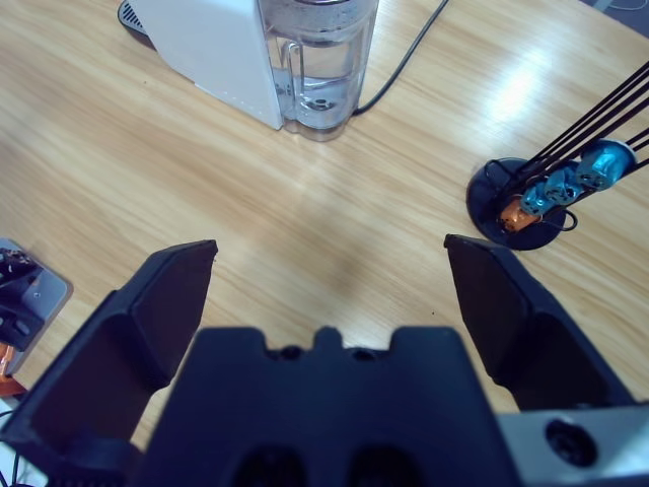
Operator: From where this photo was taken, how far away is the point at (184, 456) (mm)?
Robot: 42
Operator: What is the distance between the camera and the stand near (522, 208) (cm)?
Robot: 28.4
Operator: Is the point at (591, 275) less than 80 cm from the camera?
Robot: Yep
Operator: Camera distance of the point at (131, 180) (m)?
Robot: 0.345
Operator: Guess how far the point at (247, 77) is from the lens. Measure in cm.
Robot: 29.5
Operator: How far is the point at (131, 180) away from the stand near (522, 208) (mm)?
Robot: 418
